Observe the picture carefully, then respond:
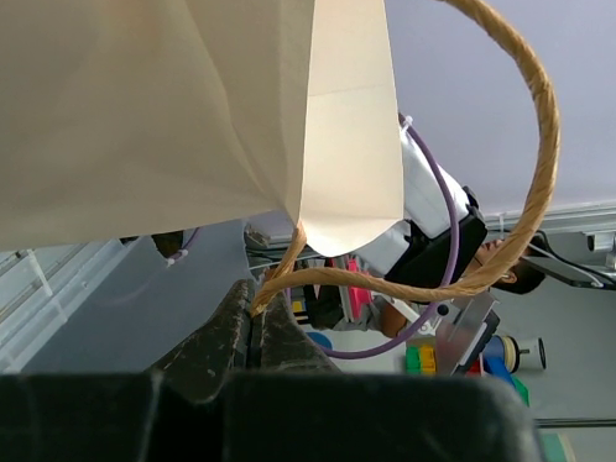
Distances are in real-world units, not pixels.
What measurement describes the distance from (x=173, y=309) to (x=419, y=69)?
0.521 m

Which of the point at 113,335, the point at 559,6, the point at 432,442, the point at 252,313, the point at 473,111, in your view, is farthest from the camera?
the point at 473,111

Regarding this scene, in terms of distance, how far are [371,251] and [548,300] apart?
317.8 cm

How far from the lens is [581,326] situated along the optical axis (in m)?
3.126

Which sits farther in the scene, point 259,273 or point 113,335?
point 259,273

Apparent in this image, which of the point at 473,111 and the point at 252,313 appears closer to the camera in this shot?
the point at 252,313

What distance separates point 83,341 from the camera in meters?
0.442

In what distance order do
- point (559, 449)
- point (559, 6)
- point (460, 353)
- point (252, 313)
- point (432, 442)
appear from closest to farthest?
point (432, 442)
point (252, 313)
point (559, 6)
point (460, 353)
point (559, 449)

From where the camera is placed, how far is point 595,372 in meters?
2.888

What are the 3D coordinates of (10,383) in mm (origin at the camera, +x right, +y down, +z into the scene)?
(-21, 11, 32)

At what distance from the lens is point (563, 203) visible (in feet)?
2.762

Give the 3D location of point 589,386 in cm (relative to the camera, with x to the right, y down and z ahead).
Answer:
(159.9, 88.4, 282.7)

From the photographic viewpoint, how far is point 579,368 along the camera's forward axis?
291.4cm

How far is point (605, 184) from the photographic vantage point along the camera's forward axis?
81.9cm

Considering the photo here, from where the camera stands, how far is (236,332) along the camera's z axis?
3.90 inches

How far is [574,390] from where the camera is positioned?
2819 mm

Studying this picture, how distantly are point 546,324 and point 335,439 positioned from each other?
3.541 m

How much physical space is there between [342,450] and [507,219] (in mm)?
872

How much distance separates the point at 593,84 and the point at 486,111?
0.150 meters

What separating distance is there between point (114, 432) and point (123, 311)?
1.703 ft

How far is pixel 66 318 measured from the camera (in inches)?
16.66

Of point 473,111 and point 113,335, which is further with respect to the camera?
point 473,111

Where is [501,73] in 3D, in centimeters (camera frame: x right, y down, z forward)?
(29.5, -24.1, 76.0)
